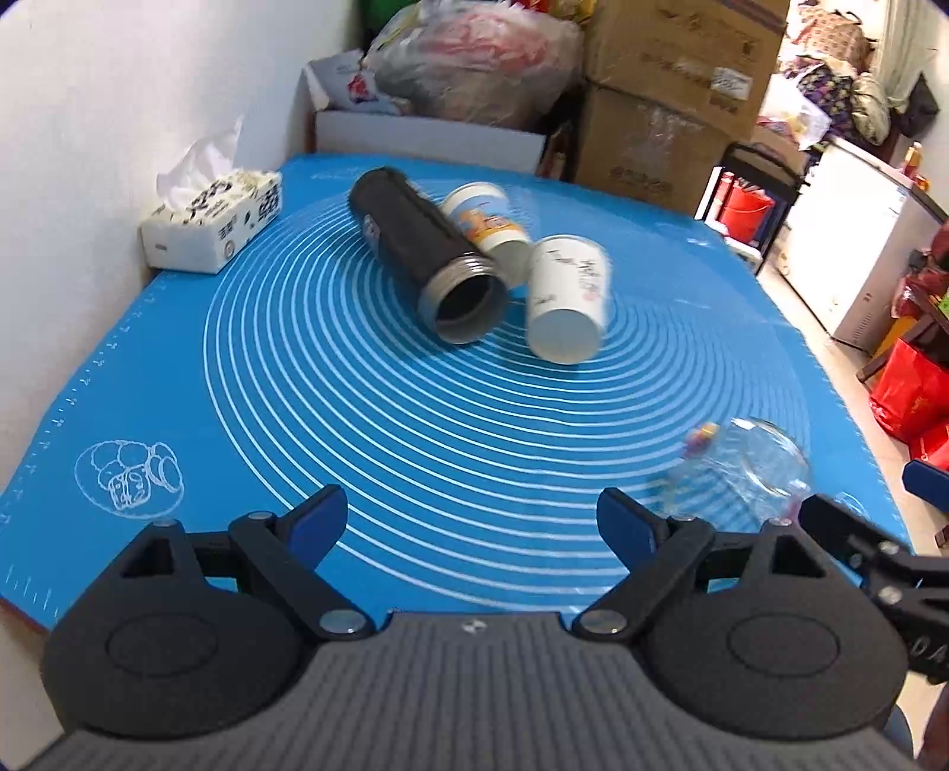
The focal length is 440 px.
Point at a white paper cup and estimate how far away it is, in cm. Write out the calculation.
Pixel: (568, 282)
Edge pixels: (526, 296), (605, 302)
Span in pixels = sqrt((605 - 526)**2 + (302 - 296)**2) = 79 px
Physical span ~ 5.4 cm
Depth = focal length * physical span / span in pixels = 440 * 5.4 / 79 = 30.1 cm
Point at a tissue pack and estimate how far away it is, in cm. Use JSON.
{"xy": [199, 236], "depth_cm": 30.1}
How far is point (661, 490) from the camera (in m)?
0.241
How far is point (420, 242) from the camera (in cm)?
29.0
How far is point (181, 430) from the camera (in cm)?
21.6
